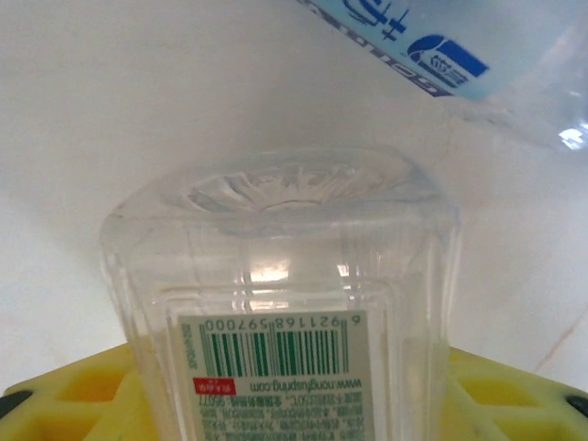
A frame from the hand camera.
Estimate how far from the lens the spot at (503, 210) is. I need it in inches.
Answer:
5 inches
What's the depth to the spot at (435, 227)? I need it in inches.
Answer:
5 inches
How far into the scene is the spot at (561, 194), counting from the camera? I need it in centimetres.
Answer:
12 centimetres
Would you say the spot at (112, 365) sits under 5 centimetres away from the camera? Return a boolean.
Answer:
false
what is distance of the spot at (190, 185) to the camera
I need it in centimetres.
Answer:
13 centimetres
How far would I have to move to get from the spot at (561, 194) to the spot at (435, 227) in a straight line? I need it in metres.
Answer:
0.04 metres
